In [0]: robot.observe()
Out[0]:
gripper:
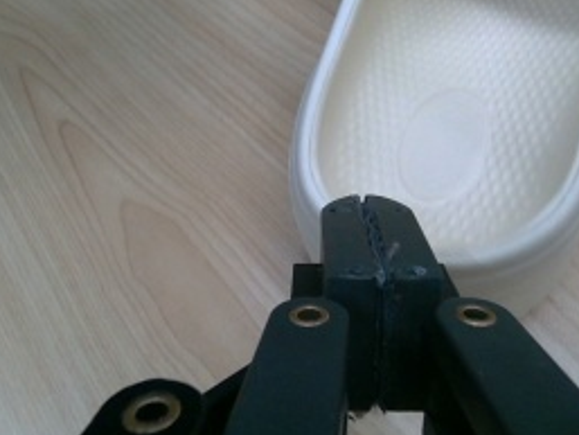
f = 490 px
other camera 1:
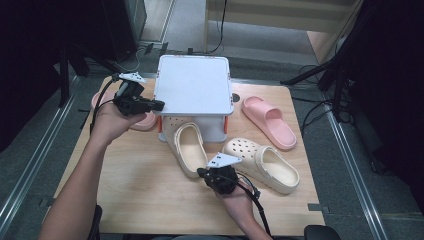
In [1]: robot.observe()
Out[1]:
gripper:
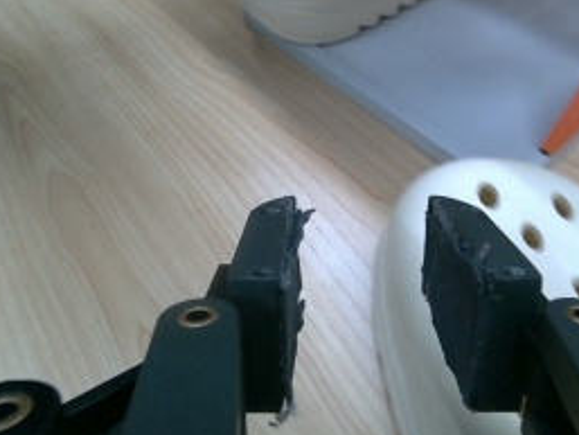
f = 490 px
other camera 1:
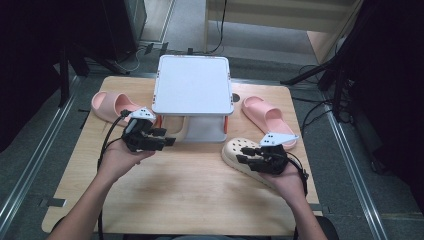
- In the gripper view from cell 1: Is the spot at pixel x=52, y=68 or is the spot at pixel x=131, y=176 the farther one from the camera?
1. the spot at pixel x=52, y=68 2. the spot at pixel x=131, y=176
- 1
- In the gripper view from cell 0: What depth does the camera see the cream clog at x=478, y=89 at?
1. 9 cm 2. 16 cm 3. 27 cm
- 2
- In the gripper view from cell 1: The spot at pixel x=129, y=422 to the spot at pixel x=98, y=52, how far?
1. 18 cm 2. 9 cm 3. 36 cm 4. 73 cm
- 3
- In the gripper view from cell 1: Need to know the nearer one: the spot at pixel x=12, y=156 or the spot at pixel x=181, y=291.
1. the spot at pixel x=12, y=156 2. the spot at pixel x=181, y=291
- 2
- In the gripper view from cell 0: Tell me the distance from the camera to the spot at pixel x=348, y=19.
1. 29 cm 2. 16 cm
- 2
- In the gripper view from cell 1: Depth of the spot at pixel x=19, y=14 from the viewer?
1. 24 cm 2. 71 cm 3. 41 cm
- 3
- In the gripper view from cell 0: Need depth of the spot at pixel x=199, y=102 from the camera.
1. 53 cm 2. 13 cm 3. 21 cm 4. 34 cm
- 3
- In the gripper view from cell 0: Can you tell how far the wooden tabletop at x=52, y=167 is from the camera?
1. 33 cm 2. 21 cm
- 2
